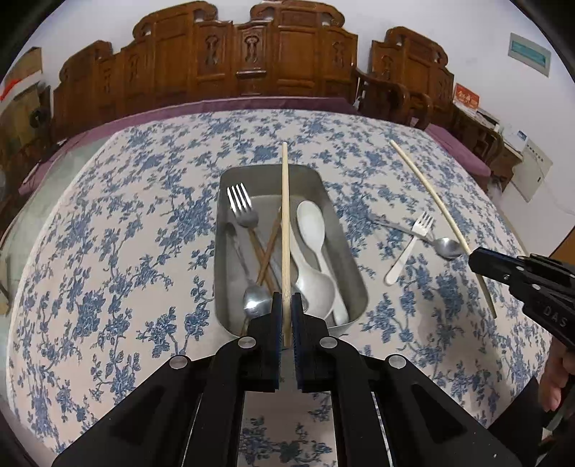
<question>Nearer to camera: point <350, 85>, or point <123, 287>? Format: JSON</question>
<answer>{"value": "point <123, 287>"}</answer>
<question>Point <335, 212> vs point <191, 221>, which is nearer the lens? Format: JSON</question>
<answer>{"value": "point <335, 212>"}</answer>
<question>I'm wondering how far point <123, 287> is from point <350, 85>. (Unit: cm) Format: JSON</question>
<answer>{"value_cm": 138.1}</answer>
